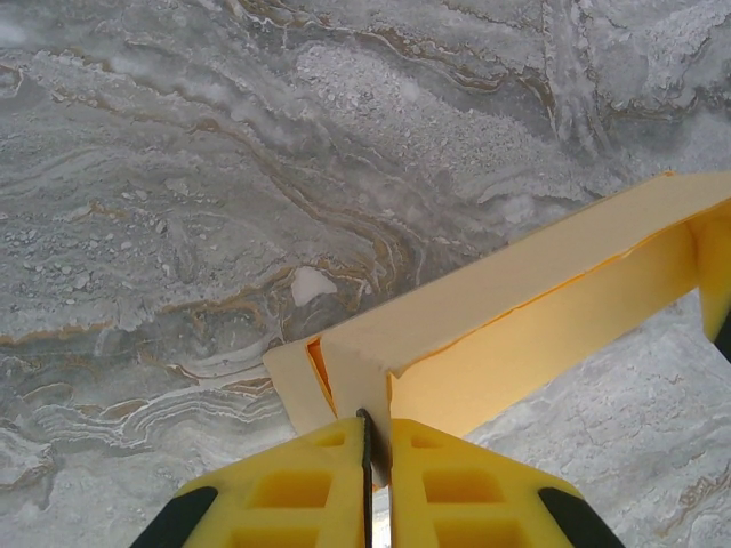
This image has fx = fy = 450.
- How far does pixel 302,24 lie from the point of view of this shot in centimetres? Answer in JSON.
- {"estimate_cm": 24.1}
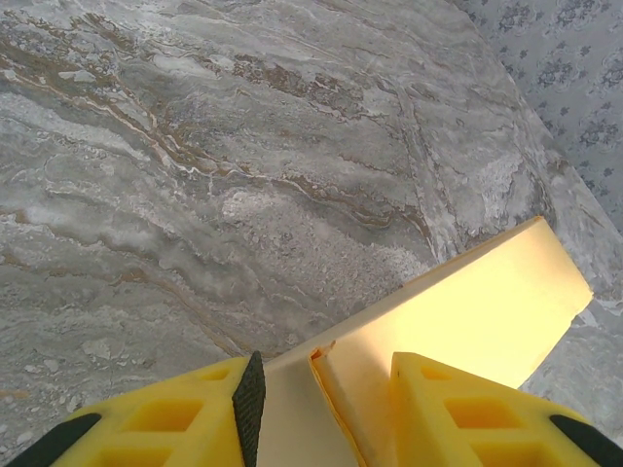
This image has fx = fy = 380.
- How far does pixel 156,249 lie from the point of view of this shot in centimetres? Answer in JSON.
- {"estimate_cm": 18.3}
